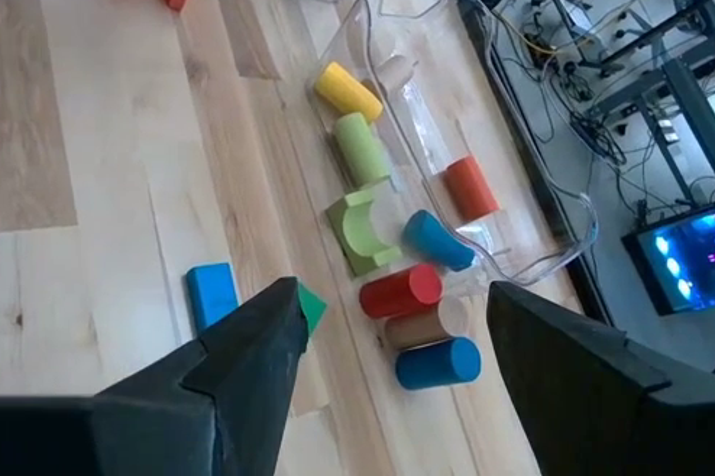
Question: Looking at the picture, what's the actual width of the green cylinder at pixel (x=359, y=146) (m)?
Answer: 0.034

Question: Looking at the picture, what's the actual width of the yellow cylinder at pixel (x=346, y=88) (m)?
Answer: 0.031

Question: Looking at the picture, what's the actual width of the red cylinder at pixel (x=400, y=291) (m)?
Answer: 0.033

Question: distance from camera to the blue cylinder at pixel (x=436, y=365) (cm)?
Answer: 32.8

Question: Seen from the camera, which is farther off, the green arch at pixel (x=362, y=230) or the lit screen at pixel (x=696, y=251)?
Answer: lit screen

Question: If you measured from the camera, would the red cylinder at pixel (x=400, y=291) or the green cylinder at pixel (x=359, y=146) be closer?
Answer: red cylinder

